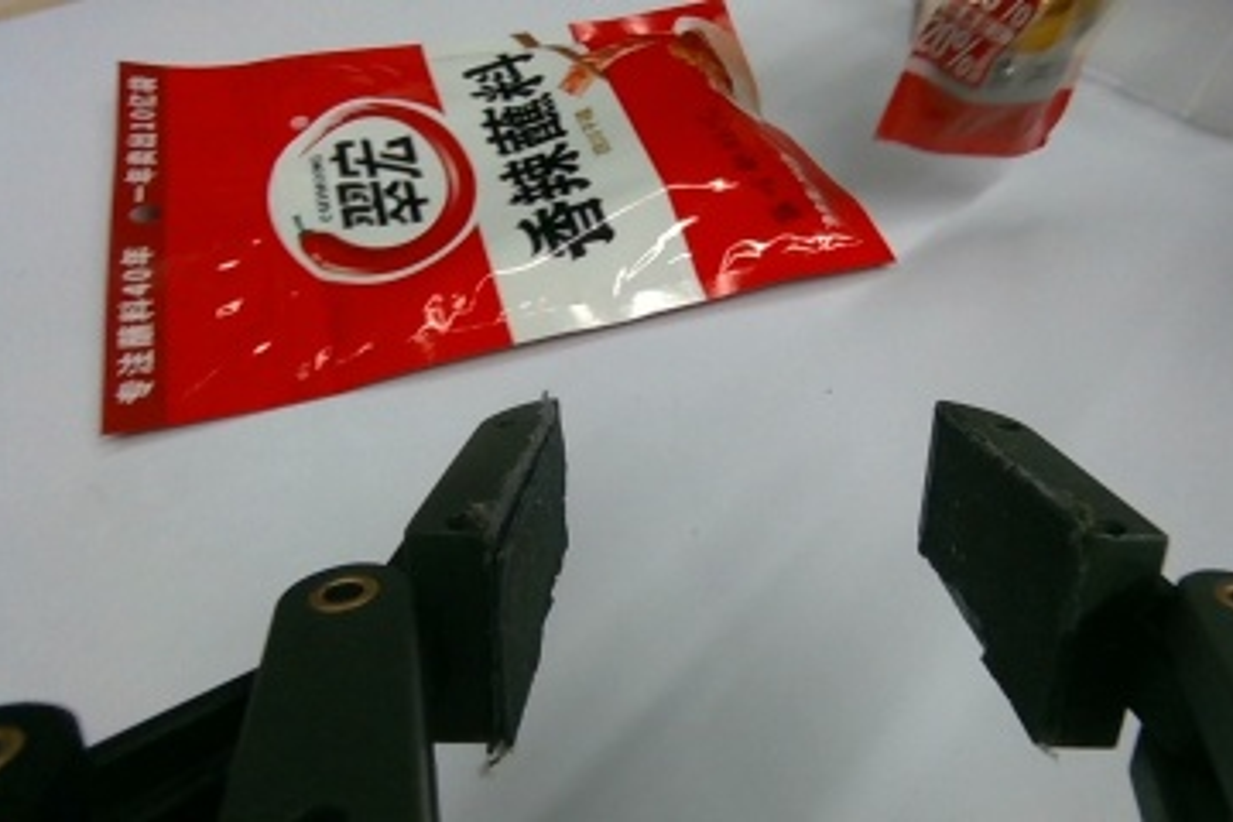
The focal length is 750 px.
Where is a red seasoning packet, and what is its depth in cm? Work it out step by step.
Pixel: (402, 210)
Edge pixels: (112, 250), (823, 171)
Apparent span = sqrt((823 - 112)^2 + (250 - 171)^2) = 715 px
True span: about 22.0 cm
Distance from the camera = focal length * true span / apparent span = 750 * 22.0 / 715 = 23.1 cm
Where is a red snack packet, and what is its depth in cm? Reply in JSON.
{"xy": [988, 80], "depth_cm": 22.3}
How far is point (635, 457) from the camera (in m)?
0.193
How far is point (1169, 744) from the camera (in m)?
0.066
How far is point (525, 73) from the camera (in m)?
0.272
